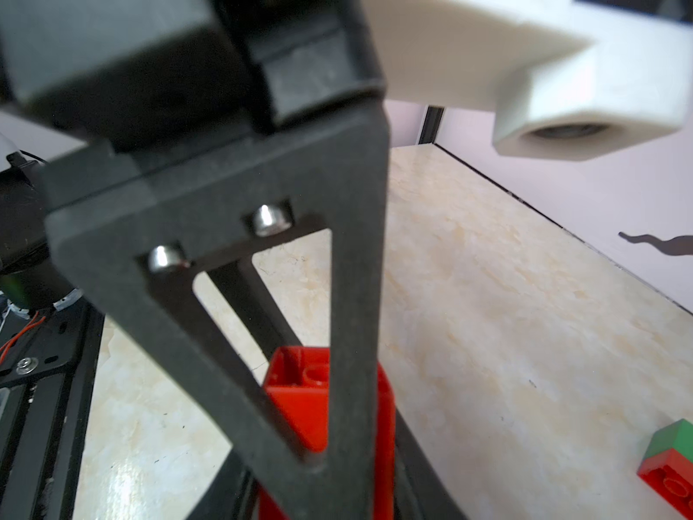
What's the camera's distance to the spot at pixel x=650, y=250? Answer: The camera is 48.6 centimetres from the spot at pixel x=650, y=250.
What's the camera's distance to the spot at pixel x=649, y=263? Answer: The camera is 48.8 centimetres from the spot at pixel x=649, y=263.
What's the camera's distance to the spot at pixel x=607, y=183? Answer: The camera is 51.2 centimetres from the spot at pixel x=607, y=183.
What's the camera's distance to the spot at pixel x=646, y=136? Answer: The camera is 5.6 centimetres from the spot at pixel x=646, y=136.
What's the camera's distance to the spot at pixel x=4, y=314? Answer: The camera is 28.0 centimetres from the spot at pixel x=4, y=314.
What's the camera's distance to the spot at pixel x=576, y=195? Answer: The camera is 55.3 centimetres from the spot at pixel x=576, y=195.
